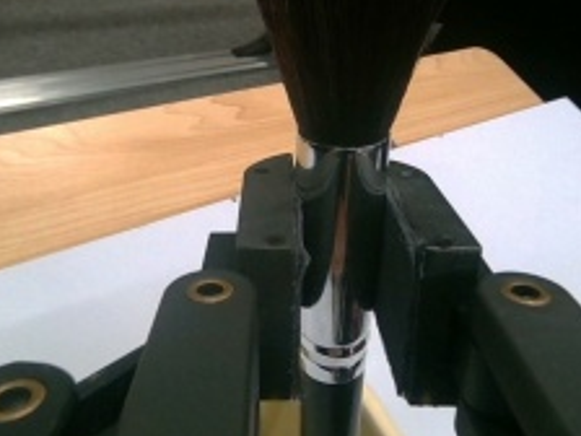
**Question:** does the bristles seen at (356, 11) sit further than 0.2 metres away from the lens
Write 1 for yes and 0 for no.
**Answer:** 0

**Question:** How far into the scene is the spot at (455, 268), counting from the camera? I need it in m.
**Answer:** Roughly 0.075 metres

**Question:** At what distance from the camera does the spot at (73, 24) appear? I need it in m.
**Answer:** Roughly 1.422 metres

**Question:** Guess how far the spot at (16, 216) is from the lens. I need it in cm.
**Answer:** Roughly 31.5 centimetres

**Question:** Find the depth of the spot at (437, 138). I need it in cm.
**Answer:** Roughly 45.6 centimetres

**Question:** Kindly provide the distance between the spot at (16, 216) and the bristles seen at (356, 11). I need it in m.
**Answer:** Roughly 0.294 metres

